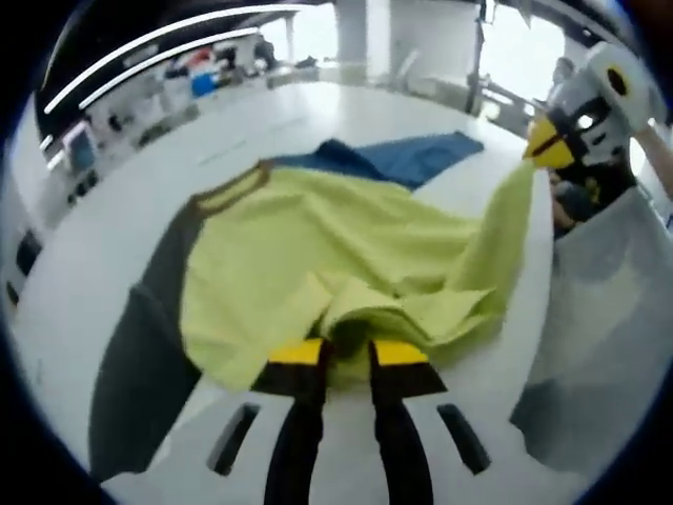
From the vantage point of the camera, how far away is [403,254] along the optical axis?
197 mm

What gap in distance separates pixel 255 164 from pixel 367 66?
396.7 cm

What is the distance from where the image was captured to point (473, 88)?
64.4cm

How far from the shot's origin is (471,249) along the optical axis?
0.160m

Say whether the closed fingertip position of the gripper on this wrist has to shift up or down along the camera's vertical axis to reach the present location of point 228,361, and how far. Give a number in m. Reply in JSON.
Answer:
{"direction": "down", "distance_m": 0.033}

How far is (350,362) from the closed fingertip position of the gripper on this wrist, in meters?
0.026

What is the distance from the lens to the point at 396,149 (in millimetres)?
341

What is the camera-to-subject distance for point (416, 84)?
1831 millimetres

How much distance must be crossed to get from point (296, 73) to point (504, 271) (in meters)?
2.987

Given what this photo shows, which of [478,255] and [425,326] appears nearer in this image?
[425,326]

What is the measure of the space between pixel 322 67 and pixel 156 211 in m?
2.969

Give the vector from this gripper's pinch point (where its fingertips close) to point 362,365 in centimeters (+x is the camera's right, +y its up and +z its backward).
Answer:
(1.4, -2.6, -0.6)

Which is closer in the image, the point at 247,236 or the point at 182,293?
the point at 182,293

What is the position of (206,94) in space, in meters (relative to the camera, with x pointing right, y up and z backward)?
(-1.404, 1.549, -1.544)

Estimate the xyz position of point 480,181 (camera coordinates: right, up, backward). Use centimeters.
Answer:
(21.0, 10.2, -29.3)

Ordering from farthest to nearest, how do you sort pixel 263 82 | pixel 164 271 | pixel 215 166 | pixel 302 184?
pixel 263 82, pixel 215 166, pixel 302 184, pixel 164 271

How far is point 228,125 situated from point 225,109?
0.304 meters

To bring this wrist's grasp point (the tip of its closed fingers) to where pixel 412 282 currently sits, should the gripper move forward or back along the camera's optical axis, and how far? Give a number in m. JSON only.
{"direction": "forward", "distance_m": 0.049}

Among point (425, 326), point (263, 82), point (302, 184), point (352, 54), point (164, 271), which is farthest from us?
point (352, 54)

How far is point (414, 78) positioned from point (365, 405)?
2621 mm

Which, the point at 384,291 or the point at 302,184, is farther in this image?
the point at 302,184

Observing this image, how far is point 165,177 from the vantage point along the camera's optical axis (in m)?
0.342

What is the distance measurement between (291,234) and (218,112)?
0.852 metres

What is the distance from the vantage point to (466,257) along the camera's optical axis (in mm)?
162

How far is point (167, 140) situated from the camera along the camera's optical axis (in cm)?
53.8

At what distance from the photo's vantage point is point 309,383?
0.073 metres

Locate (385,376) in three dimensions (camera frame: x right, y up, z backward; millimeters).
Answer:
(16, -51, -77)
